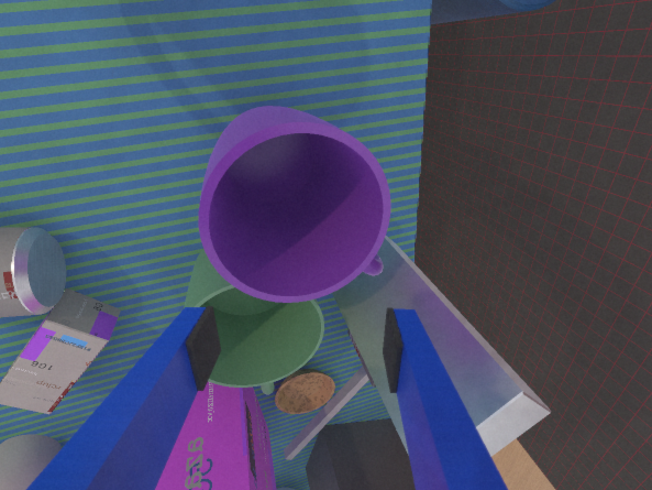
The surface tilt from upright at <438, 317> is 0°.
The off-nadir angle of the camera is 33°.
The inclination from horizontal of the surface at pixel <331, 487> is 90°.
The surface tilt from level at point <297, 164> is 0°.
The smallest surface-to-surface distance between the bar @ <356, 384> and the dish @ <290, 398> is 0.018 meters.
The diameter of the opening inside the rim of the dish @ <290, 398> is 0.060 meters.
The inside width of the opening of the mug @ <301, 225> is 0.075 meters.
